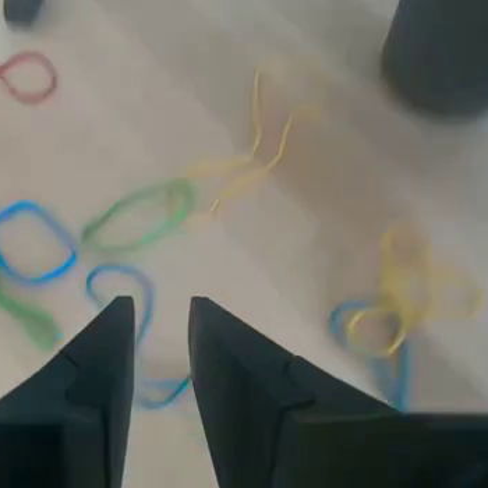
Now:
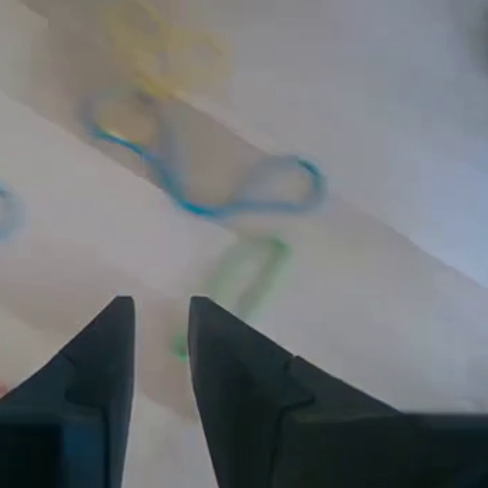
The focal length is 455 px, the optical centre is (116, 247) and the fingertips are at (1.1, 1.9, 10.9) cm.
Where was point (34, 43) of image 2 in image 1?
[303, 246]
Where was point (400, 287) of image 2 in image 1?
out of view
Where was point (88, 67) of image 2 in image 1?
[345, 278]
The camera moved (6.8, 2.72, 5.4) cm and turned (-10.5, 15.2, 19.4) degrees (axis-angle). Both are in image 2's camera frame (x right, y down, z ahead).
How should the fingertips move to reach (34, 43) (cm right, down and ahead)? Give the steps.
In image 1: (303, 246)
Lens distortion: small
With the camera's turn undone = (303, 246) rotated by (10.5, -15.2, -19.4) degrees = (154, 125)
Parallax in x = 154 - 34 = 120 px
Pixels from centre = 154 - 116 = 38 px
Depth = (focal length * move right - pixels from centre * move ahead) / parallax = (455 * 6.8 - 38 * 5.4) / 120 = (3094 - 205.2) / 120 = 2888.8 / 120 = 24.1 cm
Right of the camera = (x - centre x) * depth / focal length = (34 - 116) * 24.1 / 455 = -4.3 cm
Down from the camera = (y - centre y) * depth / focal length = (43 - 247) * 24.1 / 455 = -10.8 cm
Offset = (right, down, depth) - fingertips = (-4.3, -10.8, 24.1) - (1.1, 1.9, 10.9) = (-5.4, -12.7, 13.2) cm
If I closed now, would that point be between the fingertips? no
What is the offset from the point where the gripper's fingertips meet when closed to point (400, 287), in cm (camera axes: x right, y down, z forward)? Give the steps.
In image 1: out of view, so can't triangulate
Depth: about 23.8 cm
Right of the camera = (x - centre x) * depth / focal length = (400 - 116) * 23.8 / 455 = 14.9 cm
Down from the camera = (y - centre y) * depth / focal length = (287 - 247) * 23.8 / 455 = 2.1 cm
Offset = (right, down, depth) - fingertips = (14.9, 2.1, 23.8) - (1.1, 1.9, 10.9) = (13.8, 0.2, 12.9) cm
If I closed now, would that point be between the fingertips? no
